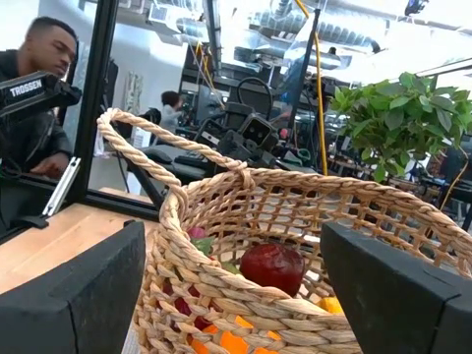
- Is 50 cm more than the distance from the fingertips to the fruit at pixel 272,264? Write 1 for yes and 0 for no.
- 1
